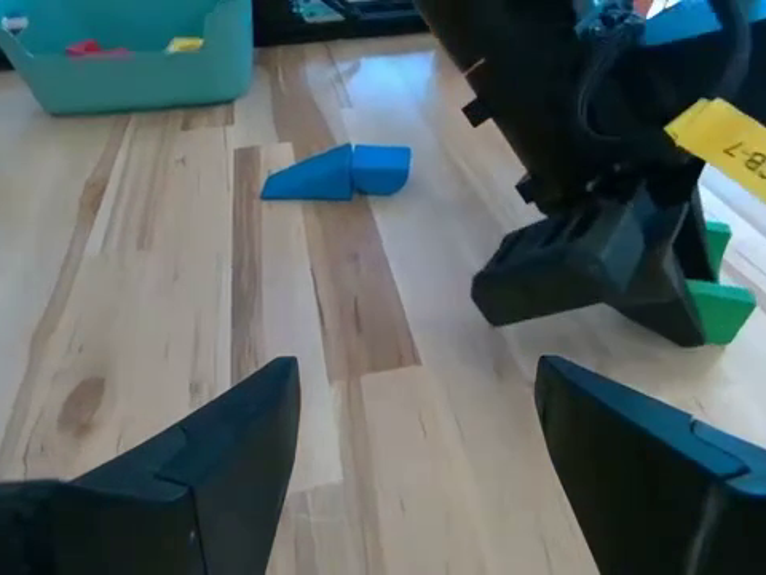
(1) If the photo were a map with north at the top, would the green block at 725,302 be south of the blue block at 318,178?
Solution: yes
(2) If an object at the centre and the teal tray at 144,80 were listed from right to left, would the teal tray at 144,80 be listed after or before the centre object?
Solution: after
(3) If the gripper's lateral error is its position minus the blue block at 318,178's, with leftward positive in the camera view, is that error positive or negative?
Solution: negative
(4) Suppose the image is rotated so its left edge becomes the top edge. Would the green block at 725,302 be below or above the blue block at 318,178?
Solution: below
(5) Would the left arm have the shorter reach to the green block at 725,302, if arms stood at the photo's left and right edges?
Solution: no
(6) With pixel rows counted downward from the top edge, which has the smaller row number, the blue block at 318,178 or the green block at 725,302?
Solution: the blue block
